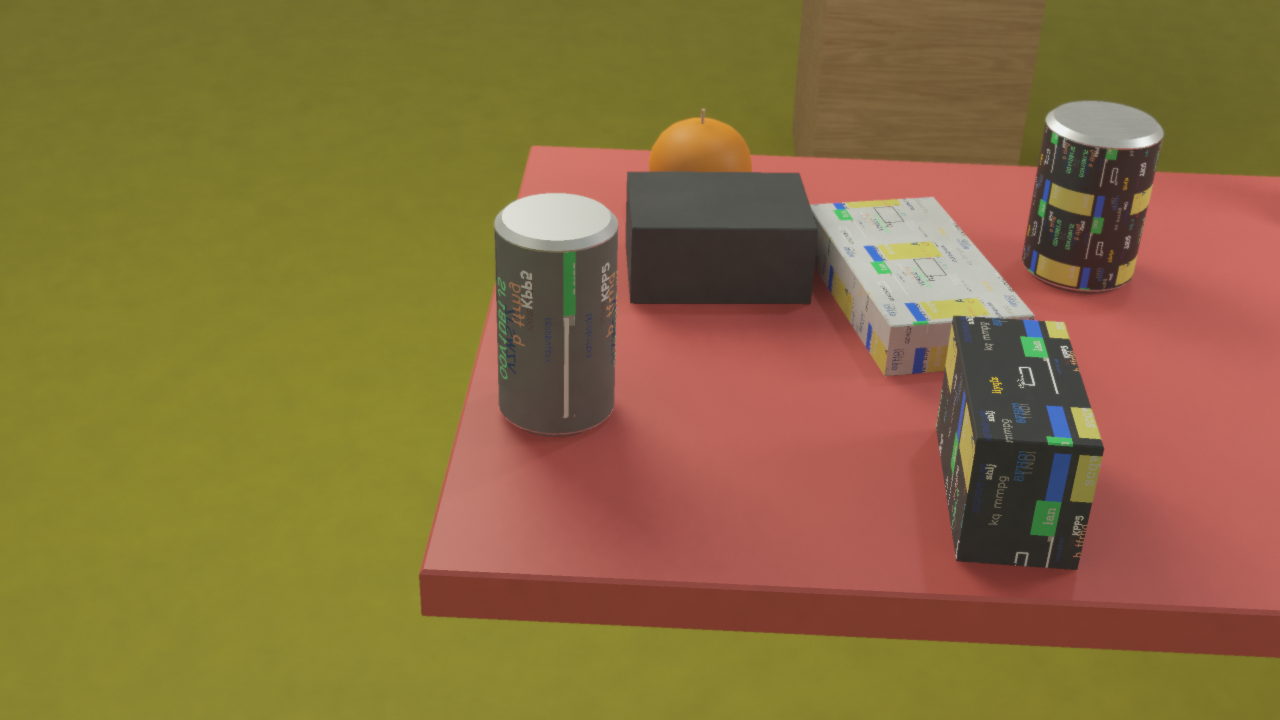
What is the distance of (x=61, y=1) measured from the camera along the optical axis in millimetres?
3712

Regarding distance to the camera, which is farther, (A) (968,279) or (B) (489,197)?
(B) (489,197)

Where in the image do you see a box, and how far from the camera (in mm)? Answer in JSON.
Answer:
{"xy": [906, 279], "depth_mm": 950}

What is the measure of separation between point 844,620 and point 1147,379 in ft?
0.957

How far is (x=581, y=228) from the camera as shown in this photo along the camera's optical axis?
802mm

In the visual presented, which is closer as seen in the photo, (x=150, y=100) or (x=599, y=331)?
(x=599, y=331)

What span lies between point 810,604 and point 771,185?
1.178 ft

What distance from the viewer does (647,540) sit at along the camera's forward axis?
77.4 cm

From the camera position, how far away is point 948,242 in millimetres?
996

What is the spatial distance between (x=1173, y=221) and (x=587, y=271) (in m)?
0.526

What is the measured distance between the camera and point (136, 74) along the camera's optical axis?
3.306 m

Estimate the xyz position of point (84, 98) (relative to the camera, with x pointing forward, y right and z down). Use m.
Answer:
(3.179, -1.157, -0.544)

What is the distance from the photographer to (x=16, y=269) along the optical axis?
2.527 m

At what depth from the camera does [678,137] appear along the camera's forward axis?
3.492 feet

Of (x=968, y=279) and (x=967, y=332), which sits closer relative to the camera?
(x=967, y=332)

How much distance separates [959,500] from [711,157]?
0.374 meters

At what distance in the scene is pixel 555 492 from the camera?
2.647 feet

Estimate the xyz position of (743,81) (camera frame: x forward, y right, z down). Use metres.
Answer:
(3.370, 0.228, -0.615)
